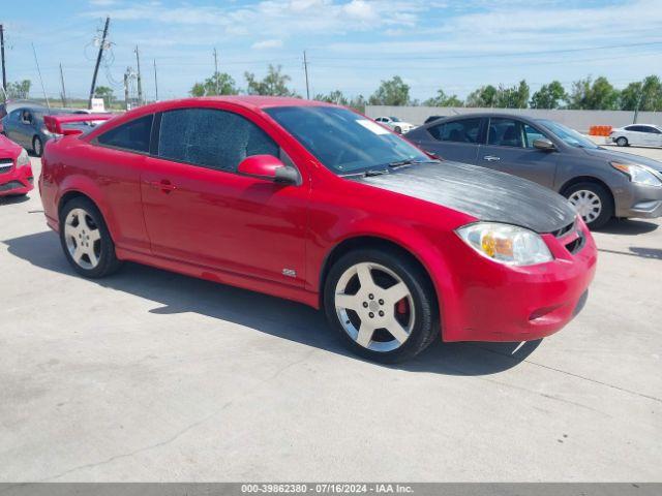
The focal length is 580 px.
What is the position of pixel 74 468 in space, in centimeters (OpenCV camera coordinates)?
(-113, 97, 254)

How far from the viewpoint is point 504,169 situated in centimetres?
778

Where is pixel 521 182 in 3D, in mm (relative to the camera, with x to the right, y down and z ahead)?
(1407, -484, 4246)

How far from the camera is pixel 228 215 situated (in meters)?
3.99

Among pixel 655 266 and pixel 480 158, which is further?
pixel 480 158

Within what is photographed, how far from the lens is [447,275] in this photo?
3201 mm

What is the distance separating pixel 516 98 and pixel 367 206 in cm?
7240

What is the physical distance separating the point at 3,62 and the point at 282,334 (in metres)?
64.4

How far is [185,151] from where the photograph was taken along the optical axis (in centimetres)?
432

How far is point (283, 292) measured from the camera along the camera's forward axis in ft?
12.7

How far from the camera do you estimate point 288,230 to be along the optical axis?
12.2 feet

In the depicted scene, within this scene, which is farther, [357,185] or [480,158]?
[480,158]

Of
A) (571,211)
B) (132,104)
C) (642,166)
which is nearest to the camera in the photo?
(571,211)

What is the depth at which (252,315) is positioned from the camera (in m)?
4.30

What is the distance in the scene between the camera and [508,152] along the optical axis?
777 centimetres

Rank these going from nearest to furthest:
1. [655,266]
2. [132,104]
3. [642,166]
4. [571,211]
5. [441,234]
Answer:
[441,234], [571,211], [655,266], [642,166], [132,104]

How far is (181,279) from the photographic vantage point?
5.20 meters

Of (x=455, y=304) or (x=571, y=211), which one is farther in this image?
(x=571, y=211)

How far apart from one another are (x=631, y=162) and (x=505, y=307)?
5.01 m

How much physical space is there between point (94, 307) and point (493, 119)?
589cm

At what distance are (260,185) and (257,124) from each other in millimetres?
453

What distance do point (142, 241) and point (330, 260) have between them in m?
1.79

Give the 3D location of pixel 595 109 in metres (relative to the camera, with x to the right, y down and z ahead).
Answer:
(30.37, -15.99, 66.19)
